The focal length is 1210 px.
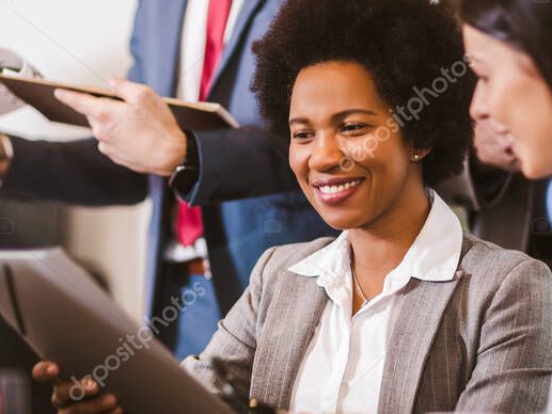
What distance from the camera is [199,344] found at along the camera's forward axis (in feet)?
7.97

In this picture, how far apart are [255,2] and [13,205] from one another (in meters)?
1.93

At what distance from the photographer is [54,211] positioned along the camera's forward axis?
4.19 meters

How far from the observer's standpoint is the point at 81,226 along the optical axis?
169 inches

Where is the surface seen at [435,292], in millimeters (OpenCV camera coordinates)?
(225, 122, 1706)

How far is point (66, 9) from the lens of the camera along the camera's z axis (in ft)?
13.8

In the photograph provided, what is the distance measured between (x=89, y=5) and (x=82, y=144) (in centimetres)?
158

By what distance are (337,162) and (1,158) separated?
1.08 meters

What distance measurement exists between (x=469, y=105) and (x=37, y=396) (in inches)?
99.0

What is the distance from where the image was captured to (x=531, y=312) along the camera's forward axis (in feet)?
5.38

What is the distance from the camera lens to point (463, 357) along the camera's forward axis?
1661 millimetres

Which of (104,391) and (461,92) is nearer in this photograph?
(104,391)

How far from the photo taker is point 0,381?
4149mm

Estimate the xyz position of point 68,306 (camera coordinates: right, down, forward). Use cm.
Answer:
(-24, 11, 141)

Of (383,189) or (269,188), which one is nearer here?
(383,189)

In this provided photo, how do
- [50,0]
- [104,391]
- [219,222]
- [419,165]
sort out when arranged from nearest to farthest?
[104,391] → [419,165] → [219,222] → [50,0]

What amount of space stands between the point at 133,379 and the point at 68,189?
1.27 metres

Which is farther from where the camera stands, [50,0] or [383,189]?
[50,0]

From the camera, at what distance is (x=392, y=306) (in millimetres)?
1740

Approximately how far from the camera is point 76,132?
4.20 metres

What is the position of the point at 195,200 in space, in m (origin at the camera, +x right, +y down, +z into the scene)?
(-0.14, -0.01, 2.20)

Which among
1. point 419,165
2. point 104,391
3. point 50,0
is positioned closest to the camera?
point 104,391

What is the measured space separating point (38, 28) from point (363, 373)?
2.86 meters
